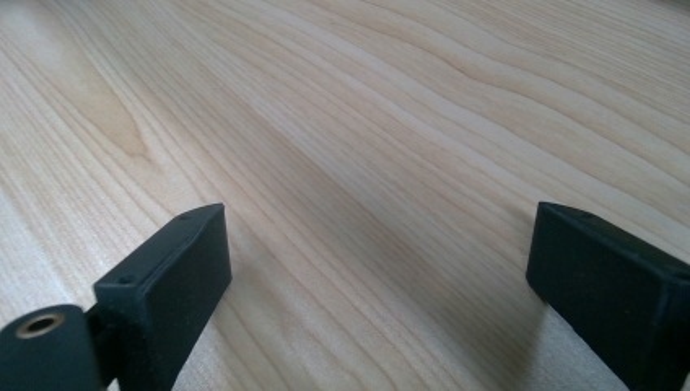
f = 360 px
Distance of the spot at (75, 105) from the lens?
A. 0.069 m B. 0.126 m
B
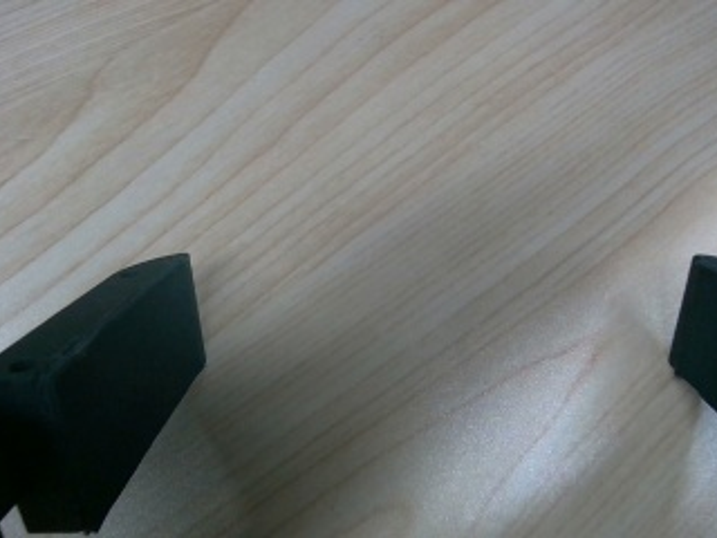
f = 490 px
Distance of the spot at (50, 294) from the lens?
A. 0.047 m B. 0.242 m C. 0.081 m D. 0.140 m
D
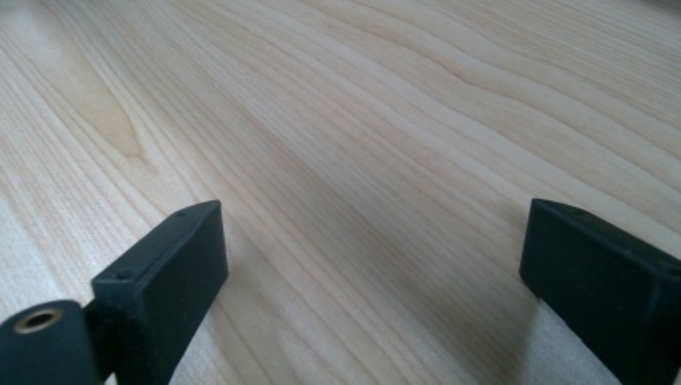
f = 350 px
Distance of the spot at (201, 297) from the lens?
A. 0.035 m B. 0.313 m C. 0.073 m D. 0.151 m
C
